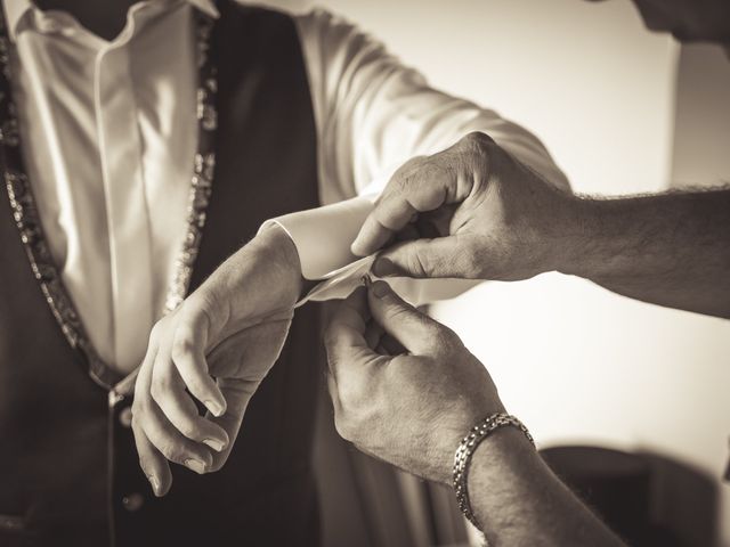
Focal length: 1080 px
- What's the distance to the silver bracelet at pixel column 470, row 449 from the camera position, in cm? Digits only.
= 63
